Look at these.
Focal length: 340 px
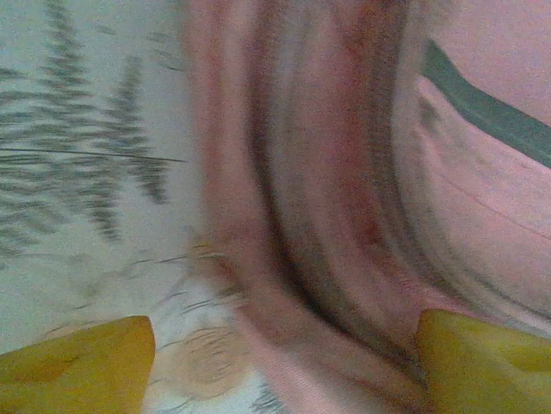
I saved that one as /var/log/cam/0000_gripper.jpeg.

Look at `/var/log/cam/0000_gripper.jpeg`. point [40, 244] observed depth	10.0cm.
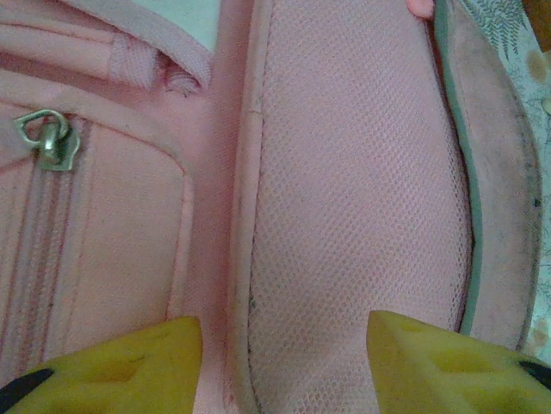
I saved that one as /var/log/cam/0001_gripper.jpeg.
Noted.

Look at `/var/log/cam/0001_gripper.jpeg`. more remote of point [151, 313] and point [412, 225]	Point [412, 225].
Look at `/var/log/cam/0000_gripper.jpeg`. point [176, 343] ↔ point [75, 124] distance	7.9cm.
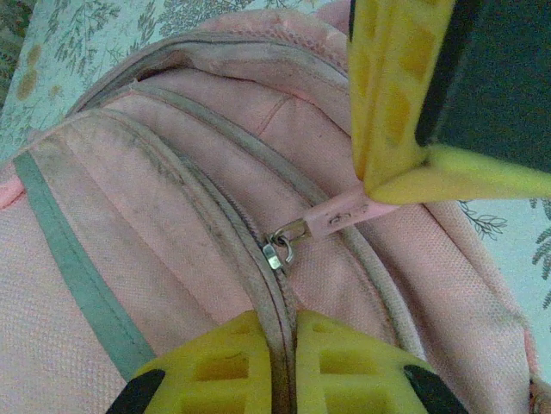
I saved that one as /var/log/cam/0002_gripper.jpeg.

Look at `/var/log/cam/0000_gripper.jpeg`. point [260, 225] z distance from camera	12.2cm.
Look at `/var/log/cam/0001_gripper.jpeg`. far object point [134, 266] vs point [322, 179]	Point [322, 179].
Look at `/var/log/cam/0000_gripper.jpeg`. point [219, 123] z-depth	12.0cm.
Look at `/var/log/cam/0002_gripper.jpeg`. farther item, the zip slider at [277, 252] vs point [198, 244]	Point [198, 244].
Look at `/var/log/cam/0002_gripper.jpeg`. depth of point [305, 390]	5.7cm.
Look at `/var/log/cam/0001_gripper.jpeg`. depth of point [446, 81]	14.8cm.
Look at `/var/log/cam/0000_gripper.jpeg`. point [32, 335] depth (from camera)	10.0cm.
